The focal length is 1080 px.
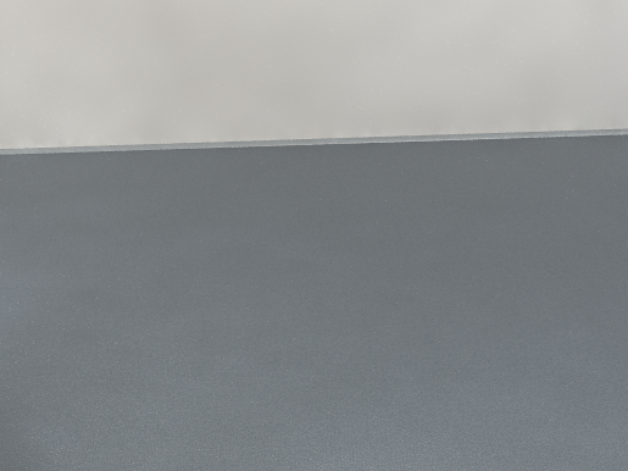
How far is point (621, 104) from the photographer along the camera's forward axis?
7.17 meters

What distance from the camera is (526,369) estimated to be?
464cm

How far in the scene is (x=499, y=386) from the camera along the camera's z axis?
4.52m

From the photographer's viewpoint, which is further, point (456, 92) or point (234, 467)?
point (456, 92)

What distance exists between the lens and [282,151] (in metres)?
7.04

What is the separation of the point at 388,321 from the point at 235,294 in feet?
2.48

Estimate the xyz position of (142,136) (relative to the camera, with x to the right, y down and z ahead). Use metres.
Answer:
(-1.14, -0.66, 7.09)

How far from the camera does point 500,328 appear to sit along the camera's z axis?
4.94m

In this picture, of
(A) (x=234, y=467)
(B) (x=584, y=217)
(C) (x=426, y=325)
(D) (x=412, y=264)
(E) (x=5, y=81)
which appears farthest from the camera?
(E) (x=5, y=81)

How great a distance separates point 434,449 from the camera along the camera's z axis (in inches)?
162

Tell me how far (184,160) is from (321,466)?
129 inches

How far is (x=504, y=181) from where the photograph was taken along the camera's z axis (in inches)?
257

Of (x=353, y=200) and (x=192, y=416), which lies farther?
(x=353, y=200)

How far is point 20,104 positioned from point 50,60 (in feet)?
1.23

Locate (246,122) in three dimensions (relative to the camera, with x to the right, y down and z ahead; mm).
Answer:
(-441, -743, 7093)

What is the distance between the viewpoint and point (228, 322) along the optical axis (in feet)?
16.4

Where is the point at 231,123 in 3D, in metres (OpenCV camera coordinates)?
(-0.55, -0.74, 7.09)

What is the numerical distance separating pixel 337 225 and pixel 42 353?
190 cm

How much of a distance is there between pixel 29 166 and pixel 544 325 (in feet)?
11.5

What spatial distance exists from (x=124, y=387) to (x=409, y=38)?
11.1 feet

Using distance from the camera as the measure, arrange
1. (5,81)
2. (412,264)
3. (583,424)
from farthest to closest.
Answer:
(5,81), (412,264), (583,424)

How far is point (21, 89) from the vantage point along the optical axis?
6.91 meters

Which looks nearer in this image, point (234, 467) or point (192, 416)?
point (234, 467)
